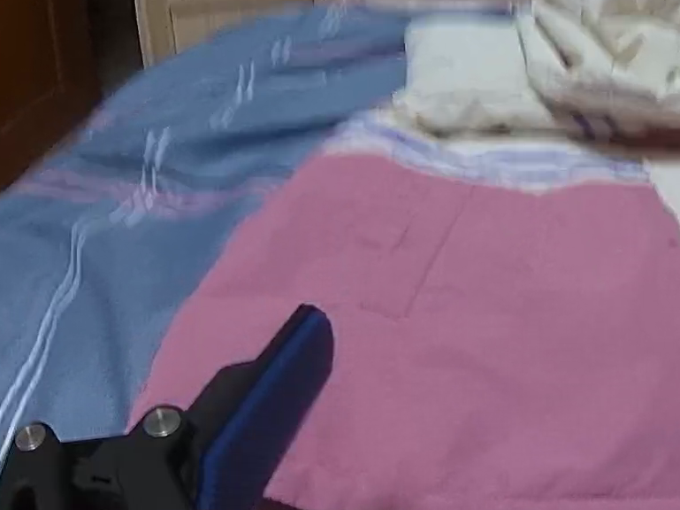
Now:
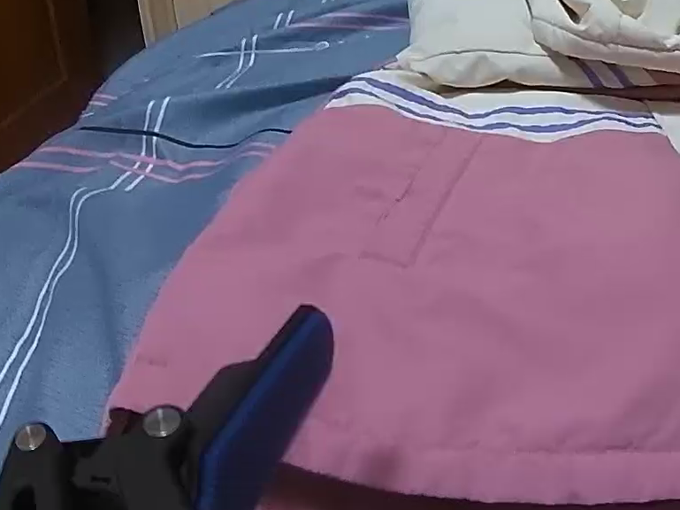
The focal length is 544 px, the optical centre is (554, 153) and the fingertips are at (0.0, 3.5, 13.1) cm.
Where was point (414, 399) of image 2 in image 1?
[409, 446]
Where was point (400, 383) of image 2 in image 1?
[396, 432]
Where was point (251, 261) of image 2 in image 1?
[253, 306]
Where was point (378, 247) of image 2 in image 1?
[374, 297]
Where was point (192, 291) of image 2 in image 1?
[197, 337]
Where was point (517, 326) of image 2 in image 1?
[506, 379]
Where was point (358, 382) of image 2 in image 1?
[357, 429]
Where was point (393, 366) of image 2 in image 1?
[390, 415]
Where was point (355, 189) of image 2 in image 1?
[351, 237]
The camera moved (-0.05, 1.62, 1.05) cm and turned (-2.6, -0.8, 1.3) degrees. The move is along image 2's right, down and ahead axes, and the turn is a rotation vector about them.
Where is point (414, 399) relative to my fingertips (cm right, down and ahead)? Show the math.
In image 1: (409, 446)
Lens distortion: too large to triangulate
Estimated depth: about 15.6 cm
Right of the camera: about -4.5 cm
Down from the camera: about 7.8 cm
From the fingertips = (right, down, depth) - fingertips = (-4.5, 7.8, 15.6) - (0.0, 3.5, 13.1) = (-4.5, 4.3, 2.5) cm
Between the fingers? no
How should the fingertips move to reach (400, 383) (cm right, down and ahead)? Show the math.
In image 1: (396, 432)
Lens distortion: too large to triangulate
Estimated depth: about 16.0 cm
Right of the camera: about -5.0 cm
Down from the camera: about 7.5 cm
From the fingertips = (right, down, depth) - fingertips = (-5.0, 7.5, 16.0) - (0.0, 3.5, 13.1) = (-5.0, 4.0, 2.9) cm
Between the fingers? no
